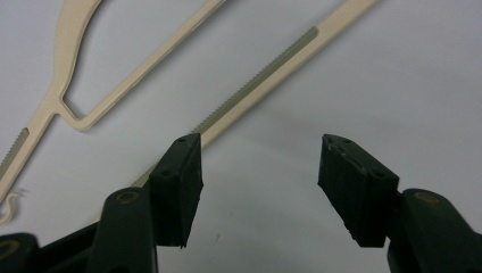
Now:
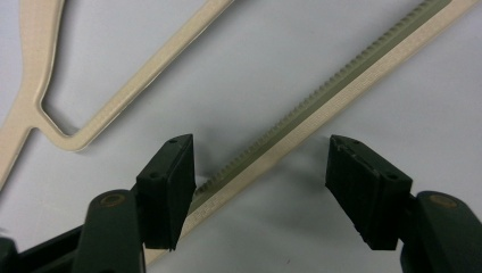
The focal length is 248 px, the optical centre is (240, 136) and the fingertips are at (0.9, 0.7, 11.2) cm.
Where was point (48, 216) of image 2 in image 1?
[59, 180]
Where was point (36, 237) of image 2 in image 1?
[49, 196]
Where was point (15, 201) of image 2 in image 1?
[36, 168]
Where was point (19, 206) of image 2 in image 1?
[39, 172]
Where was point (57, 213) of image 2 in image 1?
[66, 177]
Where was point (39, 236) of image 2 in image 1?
[51, 195]
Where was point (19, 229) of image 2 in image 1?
[37, 190]
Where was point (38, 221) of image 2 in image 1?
[51, 183]
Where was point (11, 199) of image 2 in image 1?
[33, 167]
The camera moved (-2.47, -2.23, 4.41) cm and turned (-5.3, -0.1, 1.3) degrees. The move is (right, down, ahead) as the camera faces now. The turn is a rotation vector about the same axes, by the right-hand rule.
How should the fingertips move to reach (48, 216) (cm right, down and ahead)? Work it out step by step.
Same point in image 1: (59, 180)
Lens distortion: small
Corrected for the turn = (59, 180) rotated by (5.3, 0.1, -1.3) degrees = (63, 161)
Parallax in y = 161 - 216 = -55 px
Pixels from centre = 161 - 136 = 25 px
Depth = (focal length * move down - pixels from centre * move ahead) / parallax = (248 * (-2.23) - 25 * 4.41) / (-55) = (-553.04 - 110.25) / (-55) = -663.29 / (-55) = 12.1 cm
Right of the camera ≈ -9.5 cm
Down from the camera ≈ 4.0 cm
From the fingertips = (right, down, depth) - fingertips = (-9.5, 4.0, 12.1) - (0.9, 0.7, 11.2) = (-10.4, 3.3, 0.9) cm
If I closed now, would that point be between the fingertips? no
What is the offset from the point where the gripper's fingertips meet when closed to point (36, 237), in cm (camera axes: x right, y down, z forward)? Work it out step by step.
Same point in image 1: (49, 196)
Lens distortion: small
Corrected for the turn = (49, 196) rotated by (5.3, 0.1, -1.3) degrees = (54, 176)
Parallax in y = 176 - 237 = -61 px
Pixels from centre = 176 - 136 = 40 px
Depth = (focal length * move down - pixels from centre * move ahead) / parallax = (248 * (-2.23) - 40 * 4.41) / (-61) = (-553.04 - 176.4) / (-61) = -729.44 / (-61) = 12.0 cm
Right of the camera = (x - centre x) * depth / focal length = (36 - 240) * 12.0 / 248 = -9.9 cm
Down from the camera = (y - centre y) * depth / focal length = (237 - 136) * 12.0 / 248 = 4.9 cm
From the fingertips = (right, down, depth) - fingertips = (-9.9, 4.9, 12.0) - (0.9, 0.7, 11.2) = (-10.8, 4.2, 0.8) cm
If I closed now, would that point be between the fingertips? no
